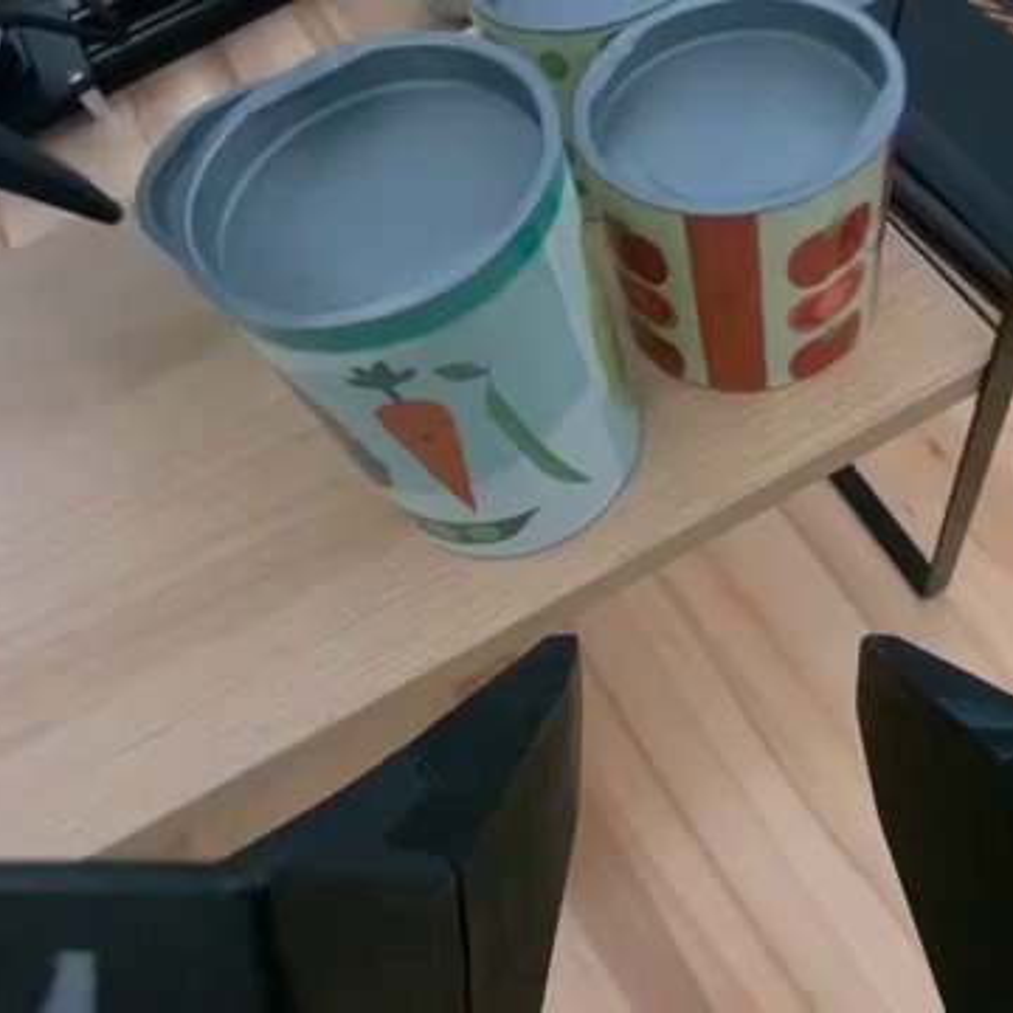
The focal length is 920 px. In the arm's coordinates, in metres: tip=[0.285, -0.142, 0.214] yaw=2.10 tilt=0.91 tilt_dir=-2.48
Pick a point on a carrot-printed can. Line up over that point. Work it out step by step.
Carrot-printed can: at (415, 296)
Going straight down, the gripper lands at: (794, 916)
Offset right in the image: about -0.043 m
Offset up in the image: about 0.054 m
Image right, in the arm's axes = (cos(yaw), sin(yaw)) = (cos(2.10), sin(2.10)) = (-0.505, 0.863)
Image up, in the arm's axes = (-sin(yaw), cos(yaw)) = (-0.863, -0.505)
Move = offset right * image right + offset up * image up = -0.043 * (-0.505, 0.863) + 0.054 * (-0.863, -0.505) = (-0.025, -0.064) m
New position = tip + move = (0.285, -0.142) + (-0.025, -0.064) = (0.260, -0.206) m
Distance to move = sqrt((-0.025)^2 + (-0.064)^2) = 0.069 m
Lined up already (within 0.02 m)? 0.069 >= 0.02, so no
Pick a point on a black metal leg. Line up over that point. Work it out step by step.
Black metal leg: at (983, 431)
Going straight down, the gripper lands at: (794, 916)
Offset right in the image: about 0.060 m
Offset up in the image: about 0.101 m
Image right, in the arm's axes = (cos(yaw), sin(yaw)) = (cos(2.10), sin(2.10)) = (-0.505, 0.863)
Image up, in the arm's axes = (-sin(yaw), cos(yaw)) = (-0.863, -0.505)
Move = offset right * image right + offset up * image up = 0.060 * (-0.505, 0.863) + 0.101 * (-0.863, -0.505) = (-0.117, 0.001) m
New position = tip + move = (0.285, -0.142) + (-0.117, 0.001) = (0.168, -0.141) m
Distance to move = sqrt((-0.117)^2 + 0.001^2) = 0.117 m
Lined up already (within 0.02 m)? 0.117 >= 0.02, so no
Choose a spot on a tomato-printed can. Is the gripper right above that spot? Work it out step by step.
Tomato-printed can: at (744, 184)
Going straight down, the gripper lands at: (794, 916)
Offset right in the image: about 0.005 m, ignoring height (the point only appears left of the landing spot because of the viewpoint)
Offset up in the image: about 0.107 m
Image right, in the arm's axes = (cos(yaw), sin(yaw)) = (cos(2.10), sin(2.10)) = (-0.505, 0.863)
Image up, in the arm's axes = (-sin(yaw), cos(yaw)) = (-0.863, -0.505)
Move = offset right * image right + offset up * image up = 0.005 * (-0.505, 0.863) + 0.107 * (-0.863, -0.505) = (-0.095, -0.050) m
New position = tip + move = (0.285, -0.142) + (-0.095, -0.050) = (0.190, -0.192) m
Distance to move = sqrt((-0.095)^2 + (-0.050)^2) = 0.107 m
Lined up (within 0.02 m)? 0.107 >= 0.02, so no
